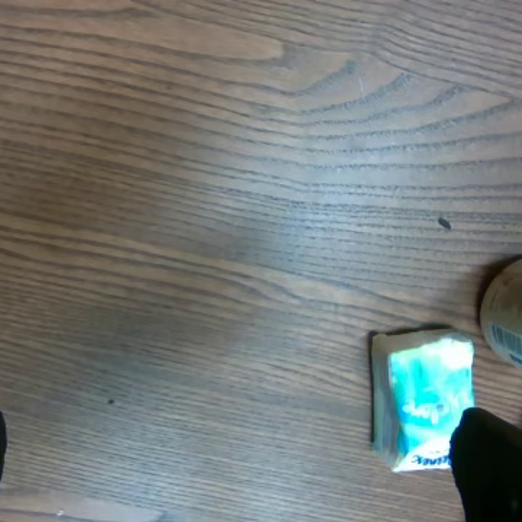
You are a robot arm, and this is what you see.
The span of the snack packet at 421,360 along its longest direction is 0.075 meters.
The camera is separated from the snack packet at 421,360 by 0.249 meters.
